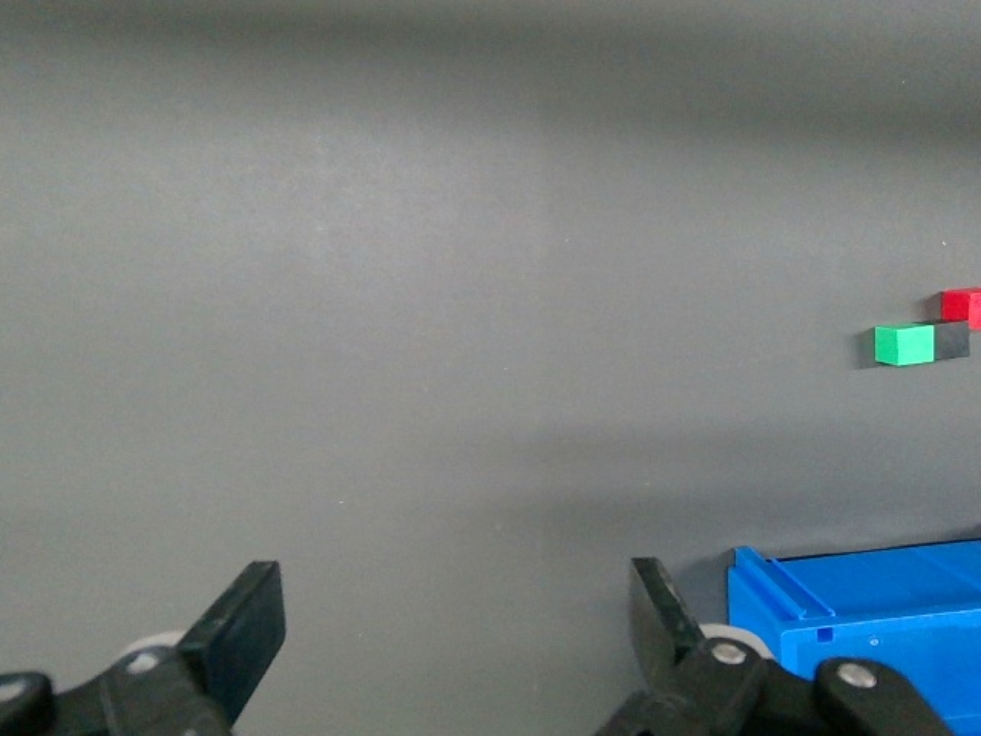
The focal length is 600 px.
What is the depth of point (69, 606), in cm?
60.0
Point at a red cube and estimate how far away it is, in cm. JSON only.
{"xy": [958, 302], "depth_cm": 56.7}
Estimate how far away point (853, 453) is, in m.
0.60
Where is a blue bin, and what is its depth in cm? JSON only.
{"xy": [900, 606], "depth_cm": 50.0}
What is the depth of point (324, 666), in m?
0.62
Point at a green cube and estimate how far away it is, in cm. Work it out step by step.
Location: (900, 344)
Edge pixels: (905, 324), (905, 365)
Apparent size = 365 - 324 = 41 px
Physical size ≈ 3.9 cm
Distance from the camera = focal length * physical size / apparent size = 600 * 3.9 / 41 = 57.1 cm
